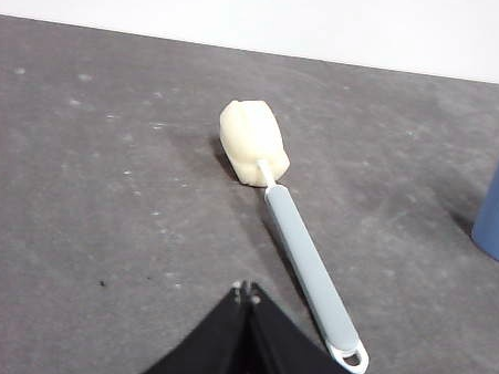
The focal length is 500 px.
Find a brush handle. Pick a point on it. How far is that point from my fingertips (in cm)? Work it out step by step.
Where the fingertips would meet: pixel (245, 300), depth ≈ 13.3 cm
Brush handle: pixel (340, 333), depth ≈ 29.6 cm
Ahead = object depth − fingertip depth = 29.6 − 13.3 = 16.3 cm
Right of the fingertips ≈ 5.6 cm
Down from the fingertips ≈ 5.3 cm
Total distance = √(ahead² + right² + down²) = √(16.3² + 5.6² + 5.3²) = 18.0 cm
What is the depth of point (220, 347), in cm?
9.5
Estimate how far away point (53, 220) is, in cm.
33.8
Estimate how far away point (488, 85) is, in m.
1.042
